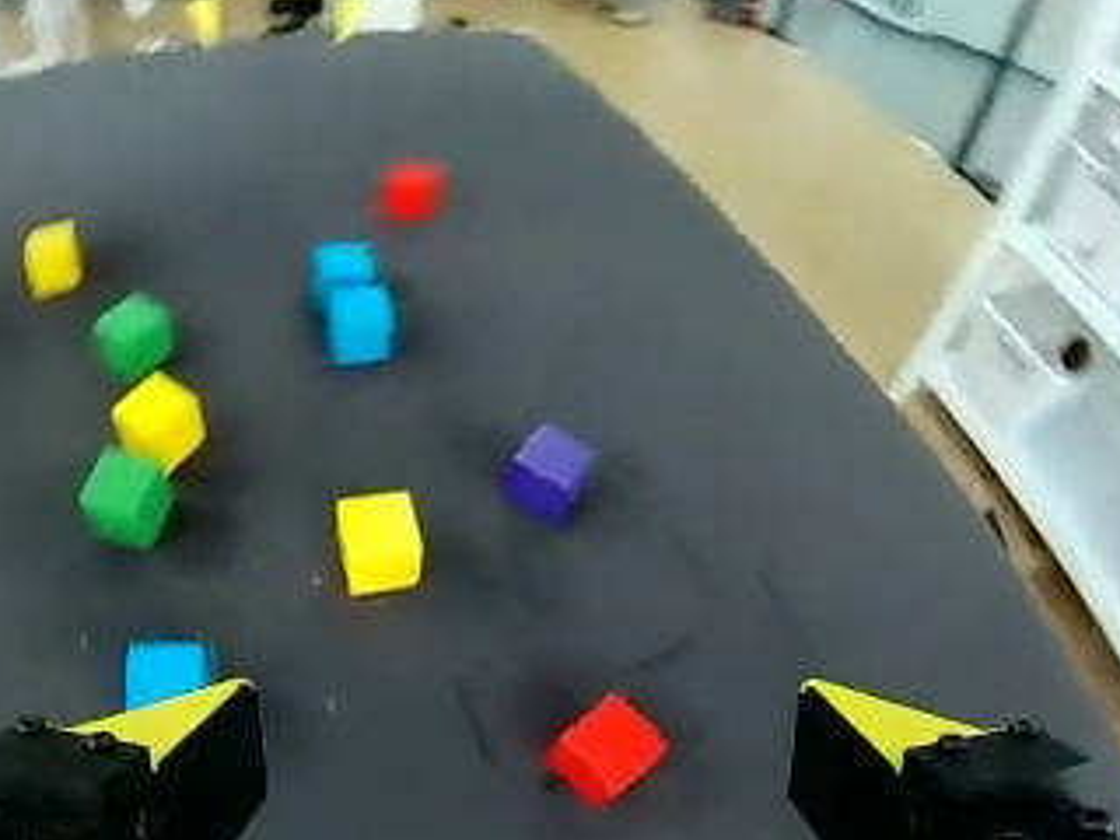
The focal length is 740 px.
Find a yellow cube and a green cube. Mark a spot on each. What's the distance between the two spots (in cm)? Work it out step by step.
Yellow cube: pixel (379, 537), depth ≈ 29.4 cm
Green cube: pixel (124, 495), depth ≈ 27.5 cm
Offset across the image ≈ 11.2 cm
Depth offset = 29.4 − 27.5 = 1.9 cm
Distance = √(offset across the image² + depth offset²) = √(11.2² + 1.9²) = 11.4 cm
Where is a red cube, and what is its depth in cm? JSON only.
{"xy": [607, 754], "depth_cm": 25.0}
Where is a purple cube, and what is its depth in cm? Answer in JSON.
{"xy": [551, 467], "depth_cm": 33.7}
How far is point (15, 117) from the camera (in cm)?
52.3
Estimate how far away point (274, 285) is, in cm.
42.8
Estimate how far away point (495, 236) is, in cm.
50.6
